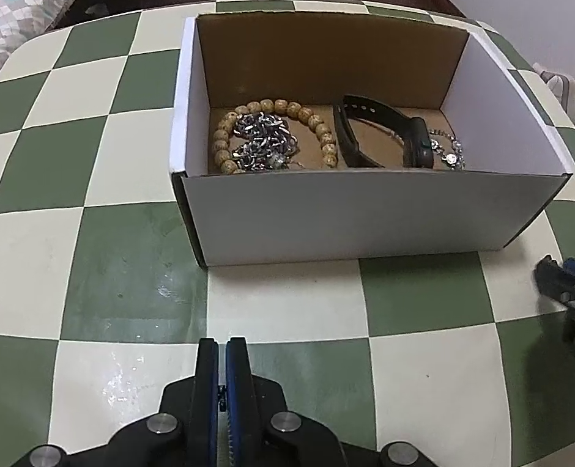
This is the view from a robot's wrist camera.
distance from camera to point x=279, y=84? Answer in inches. 9 in
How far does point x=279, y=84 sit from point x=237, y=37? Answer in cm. 4 cm
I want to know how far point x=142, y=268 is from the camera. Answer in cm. 18 cm
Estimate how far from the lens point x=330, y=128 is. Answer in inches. 9 in
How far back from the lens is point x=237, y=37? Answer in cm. 19 cm
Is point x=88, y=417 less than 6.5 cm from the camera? no
